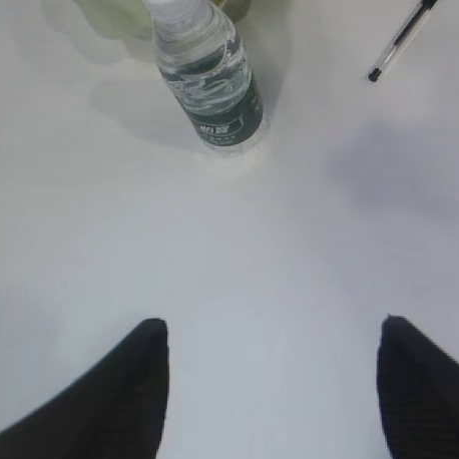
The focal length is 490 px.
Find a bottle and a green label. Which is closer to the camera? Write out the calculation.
Bottle: pixel (200, 59), depth ≈ 29.8 cm
Green label: pixel (225, 129), depth ≈ 37.1 cm
Comparison: 29.8 < 37.1
Closer to the camera: bottle
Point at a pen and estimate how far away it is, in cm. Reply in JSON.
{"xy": [415, 20], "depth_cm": 43.2}
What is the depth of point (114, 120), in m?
0.450
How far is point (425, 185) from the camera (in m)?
0.394
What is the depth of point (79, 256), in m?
0.421
